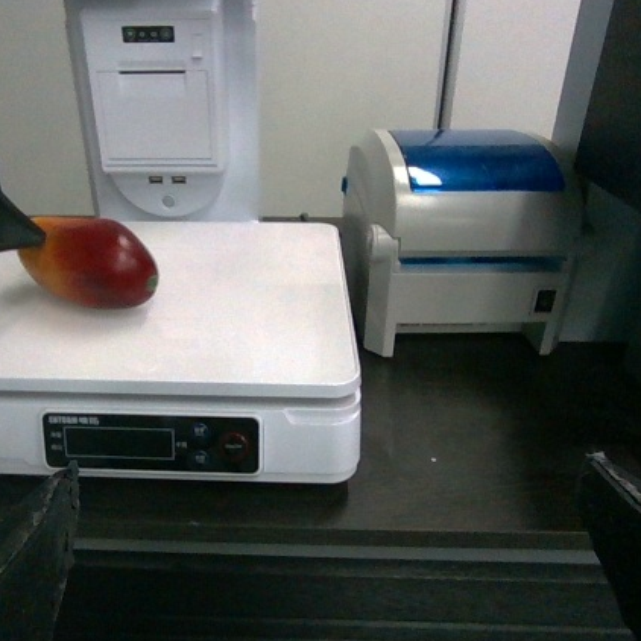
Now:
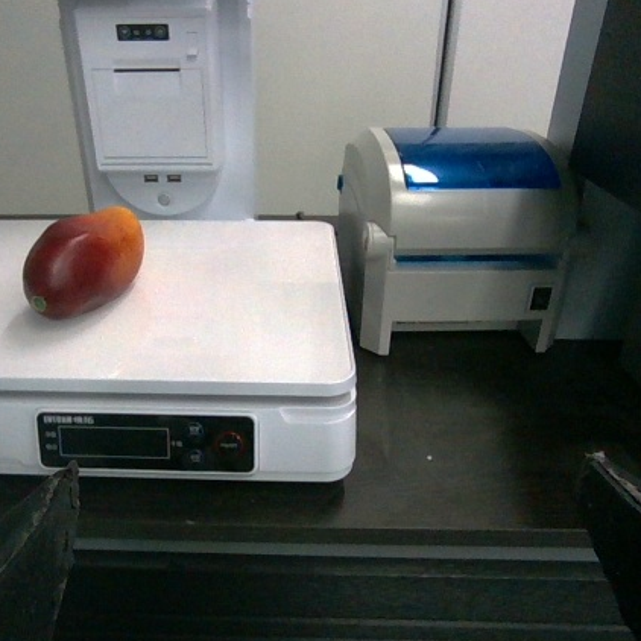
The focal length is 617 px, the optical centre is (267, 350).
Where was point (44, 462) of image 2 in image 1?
[50, 462]
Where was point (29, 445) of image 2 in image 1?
[34, 446]
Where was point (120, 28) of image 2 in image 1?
[126, 30]
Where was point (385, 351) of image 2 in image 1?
[389, 353]
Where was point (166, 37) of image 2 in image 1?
[171, 39]
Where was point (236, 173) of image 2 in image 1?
[240, 175]
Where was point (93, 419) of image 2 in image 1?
[98, 420]
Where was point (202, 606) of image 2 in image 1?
[206, 607]
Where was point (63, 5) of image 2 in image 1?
[69, 7]
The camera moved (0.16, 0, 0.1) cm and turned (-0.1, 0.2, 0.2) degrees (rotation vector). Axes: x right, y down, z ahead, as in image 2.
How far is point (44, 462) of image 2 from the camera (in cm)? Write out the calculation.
Match in image 1: (50, 462)
Lens distortion: small
With the camera's turn undone = (50, 462) rotated by (0.1, -0.2, -0.2) degrees = (48, 462)
Disparity in x = 48 - 44 = 4 px, too small to triangulate
Estimated depth ≈ 37.7 cm
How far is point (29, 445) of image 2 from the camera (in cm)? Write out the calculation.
Match in image 1: (34, 446)
Lens distortion: small
With the camera's turn undone = (34, 446) rotated by (0.1, -0.2, -0.2) degrees = (32, 446)
Disparity in x = 32 - 29 = 3 px, too small to triangulate
Estimated depth ≈ 38.0 cm
